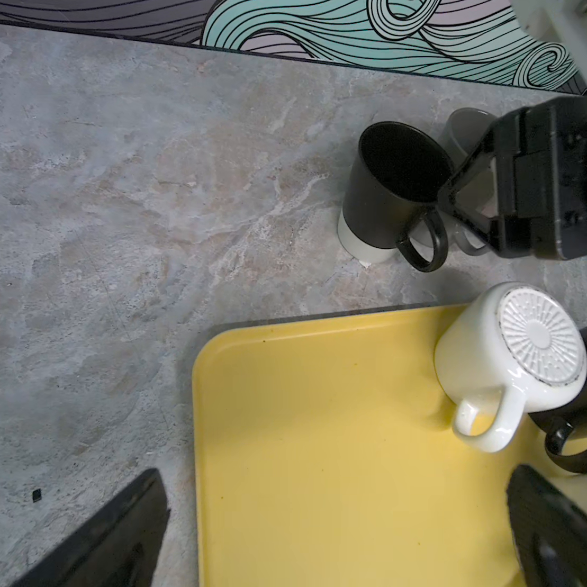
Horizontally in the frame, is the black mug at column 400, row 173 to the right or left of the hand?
Right

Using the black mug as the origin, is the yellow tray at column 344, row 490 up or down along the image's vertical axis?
Down

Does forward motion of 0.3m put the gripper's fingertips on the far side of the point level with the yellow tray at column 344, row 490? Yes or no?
Yes

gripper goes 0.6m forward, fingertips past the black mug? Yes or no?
Yes

